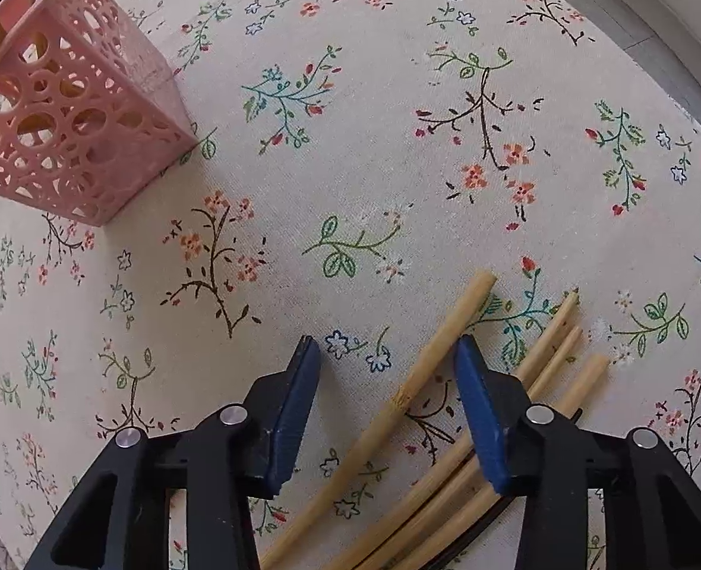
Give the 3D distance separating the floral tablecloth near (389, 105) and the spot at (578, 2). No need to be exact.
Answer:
0.59m
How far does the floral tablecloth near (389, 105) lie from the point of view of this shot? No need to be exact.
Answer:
0.13m
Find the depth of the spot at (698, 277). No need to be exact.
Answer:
0.11m
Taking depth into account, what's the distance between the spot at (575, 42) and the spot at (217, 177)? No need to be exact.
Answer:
0.18m
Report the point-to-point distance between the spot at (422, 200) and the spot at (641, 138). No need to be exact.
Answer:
0.11m
